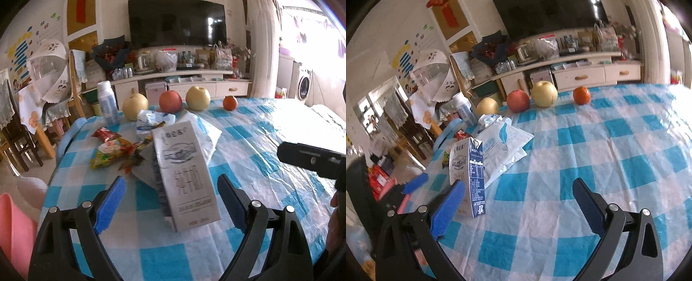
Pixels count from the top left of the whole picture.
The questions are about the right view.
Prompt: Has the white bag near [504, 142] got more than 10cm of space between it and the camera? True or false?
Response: True

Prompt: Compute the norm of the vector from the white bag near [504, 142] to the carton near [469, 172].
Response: 8.4cm

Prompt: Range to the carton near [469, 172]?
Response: 19.1cm

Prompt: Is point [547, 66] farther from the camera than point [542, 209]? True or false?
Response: True

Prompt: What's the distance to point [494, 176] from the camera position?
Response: 23.1cm

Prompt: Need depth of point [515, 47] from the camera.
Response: 121.6cm

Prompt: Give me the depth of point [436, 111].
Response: 134.0cm

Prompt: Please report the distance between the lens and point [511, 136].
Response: 24.8cm

